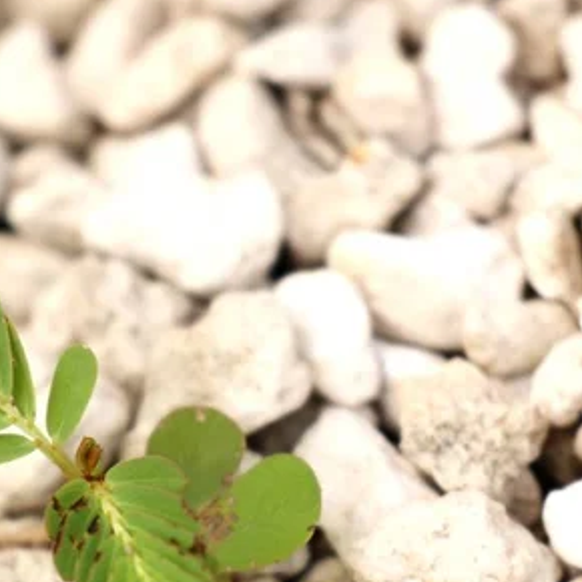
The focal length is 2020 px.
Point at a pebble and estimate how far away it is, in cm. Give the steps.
Position in the image: (428, 273)
Opposite edges: (328, 263), (522, 281)
Size in the image = √((522 − 328)² + (281 − 263)²) = 195 px
Actual size ≈ 1.9 cm
Distance = focal length × actual size / size in the image = 2020 × 1.9 / 195 = 19.7 cm
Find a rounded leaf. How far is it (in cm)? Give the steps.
Position in the image: (269, 514)
Opposite edges: (229, 568), (306, 462)
Size in the image = √((306 − 229)² + (568 − 462)²) = 131 px
Actual size ≈ 1.1 cm
Distance = focal length × actual size / size in the image = 2020 × 1.1 / 131 = 17.0 cm
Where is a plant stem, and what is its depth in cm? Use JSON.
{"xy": [7, 410], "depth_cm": 16.6}
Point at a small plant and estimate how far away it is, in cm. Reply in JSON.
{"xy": [99, 514], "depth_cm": 16.3}
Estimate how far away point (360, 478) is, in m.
0.185
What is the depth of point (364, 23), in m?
0.222
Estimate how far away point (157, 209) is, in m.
0.202
